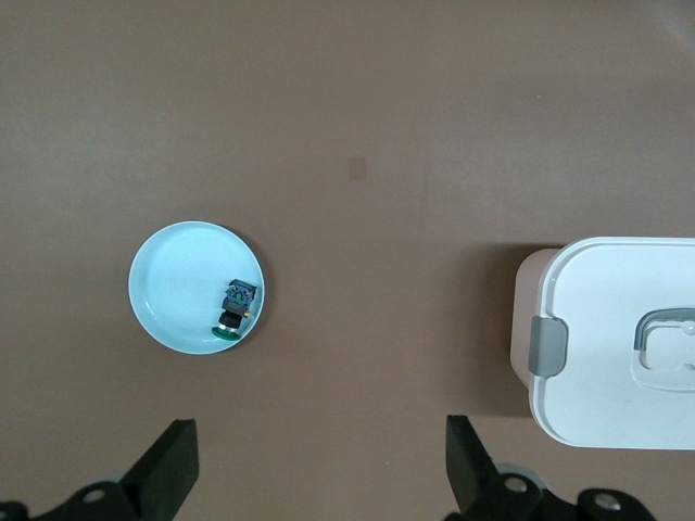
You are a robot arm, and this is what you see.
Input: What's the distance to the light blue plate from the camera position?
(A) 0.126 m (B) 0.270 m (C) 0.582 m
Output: C
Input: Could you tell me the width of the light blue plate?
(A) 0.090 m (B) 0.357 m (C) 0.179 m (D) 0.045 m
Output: C
